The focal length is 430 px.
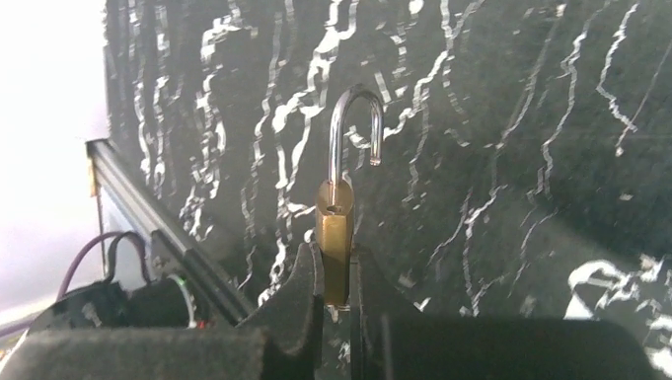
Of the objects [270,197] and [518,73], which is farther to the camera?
[270,197]

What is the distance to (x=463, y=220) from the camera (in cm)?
21.5

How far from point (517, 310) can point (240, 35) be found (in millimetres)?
261

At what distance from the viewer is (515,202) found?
193 mm

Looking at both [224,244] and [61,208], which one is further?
[61,208]

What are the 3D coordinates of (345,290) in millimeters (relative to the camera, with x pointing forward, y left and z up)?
(99, -2, -23)

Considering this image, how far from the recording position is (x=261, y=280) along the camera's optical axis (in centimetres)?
37.4

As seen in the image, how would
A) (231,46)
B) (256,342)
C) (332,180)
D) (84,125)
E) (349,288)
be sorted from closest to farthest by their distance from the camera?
(256,342) < (349,288) < (332,180) < (231,46) < (84,125)

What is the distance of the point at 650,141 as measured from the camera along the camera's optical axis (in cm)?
15.1

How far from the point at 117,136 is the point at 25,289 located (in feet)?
1.130

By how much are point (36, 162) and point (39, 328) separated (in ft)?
1.042

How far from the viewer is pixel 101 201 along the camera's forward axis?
69.3 cm

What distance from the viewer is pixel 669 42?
0.465 feet

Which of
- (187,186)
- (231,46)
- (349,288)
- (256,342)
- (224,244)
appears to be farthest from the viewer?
(187,186)

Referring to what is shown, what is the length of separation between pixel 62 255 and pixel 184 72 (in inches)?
19.49

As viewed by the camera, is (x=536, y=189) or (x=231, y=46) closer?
(x=536, y=189)

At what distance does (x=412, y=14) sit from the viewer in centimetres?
21.1

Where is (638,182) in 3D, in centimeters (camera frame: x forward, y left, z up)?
(15.6, -11.4, 0.3)

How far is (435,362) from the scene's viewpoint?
0.104ft

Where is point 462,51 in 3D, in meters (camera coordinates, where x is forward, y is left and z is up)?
(0.196, -0.058, 0.064)

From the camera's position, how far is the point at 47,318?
396 mm

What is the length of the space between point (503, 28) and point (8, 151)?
2.137 ft

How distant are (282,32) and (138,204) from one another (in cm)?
38.4
